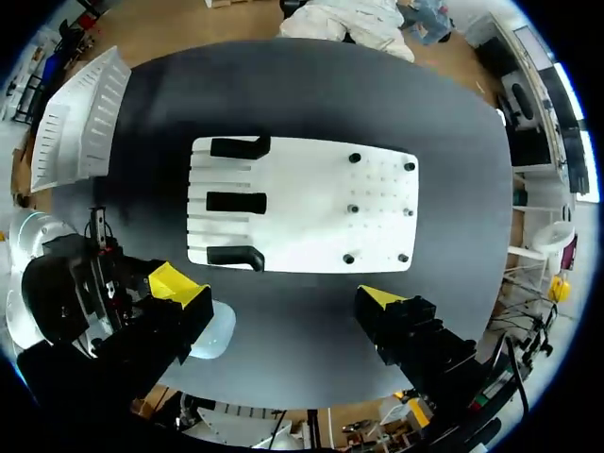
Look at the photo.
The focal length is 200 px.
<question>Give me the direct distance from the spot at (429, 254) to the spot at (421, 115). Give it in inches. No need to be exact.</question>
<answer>Just about 8 in.</answer>
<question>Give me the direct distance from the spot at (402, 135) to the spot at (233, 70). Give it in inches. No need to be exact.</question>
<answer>Just about 10 in.</answer>
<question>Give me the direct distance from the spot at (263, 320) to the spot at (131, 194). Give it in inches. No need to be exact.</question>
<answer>Just about 10 in.</answer>
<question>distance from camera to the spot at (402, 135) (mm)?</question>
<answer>Its depth is about 229 mm.</answer>
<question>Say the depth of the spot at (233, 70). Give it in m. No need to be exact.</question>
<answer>The spot at (233, 70) sits about 0.22 m away.</answer>
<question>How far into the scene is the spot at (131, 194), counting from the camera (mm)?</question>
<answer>Looks like 227 mm.</answer>
